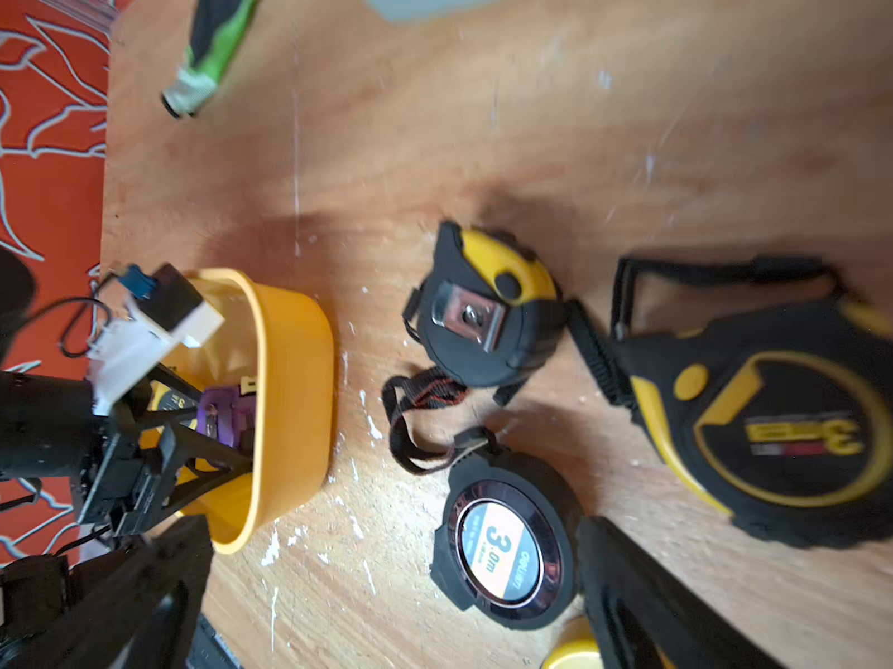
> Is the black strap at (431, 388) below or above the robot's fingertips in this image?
above
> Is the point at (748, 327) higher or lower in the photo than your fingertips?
higher
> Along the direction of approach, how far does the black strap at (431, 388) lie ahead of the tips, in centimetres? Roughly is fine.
10cm
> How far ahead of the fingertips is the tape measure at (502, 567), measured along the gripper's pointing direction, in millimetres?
32mm
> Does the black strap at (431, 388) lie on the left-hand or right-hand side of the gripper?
right
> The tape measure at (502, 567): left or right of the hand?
right
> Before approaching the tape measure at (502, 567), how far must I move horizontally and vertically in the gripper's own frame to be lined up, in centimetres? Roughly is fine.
right: 4cm / down: 6cm
